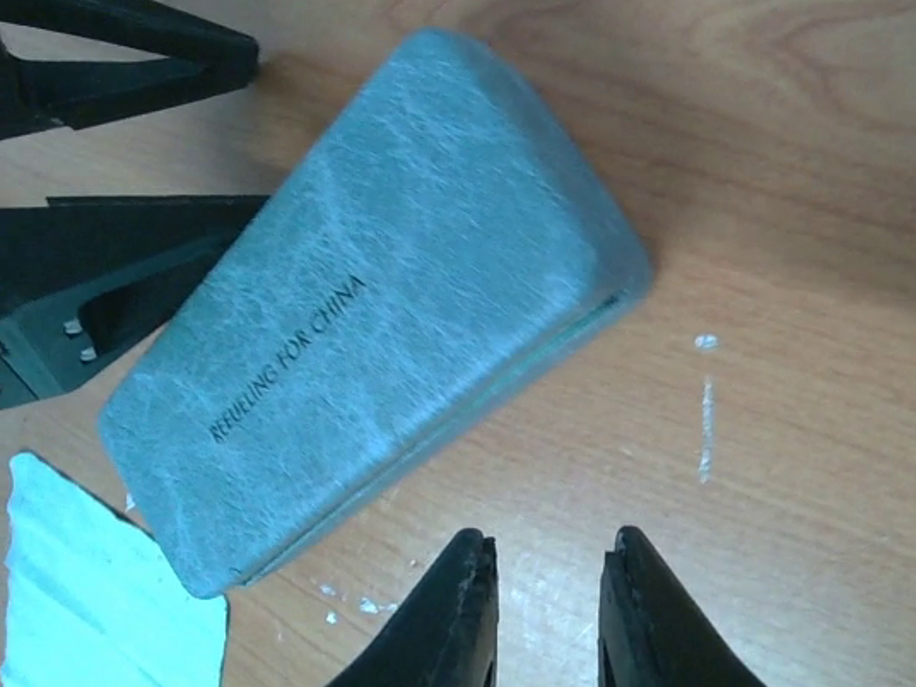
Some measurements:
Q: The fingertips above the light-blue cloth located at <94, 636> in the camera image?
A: yes
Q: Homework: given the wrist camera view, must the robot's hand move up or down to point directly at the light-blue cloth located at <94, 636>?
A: down
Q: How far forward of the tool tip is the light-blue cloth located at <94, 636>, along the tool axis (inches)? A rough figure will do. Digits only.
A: 4
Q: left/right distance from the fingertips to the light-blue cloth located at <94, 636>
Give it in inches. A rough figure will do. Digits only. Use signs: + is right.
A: -7
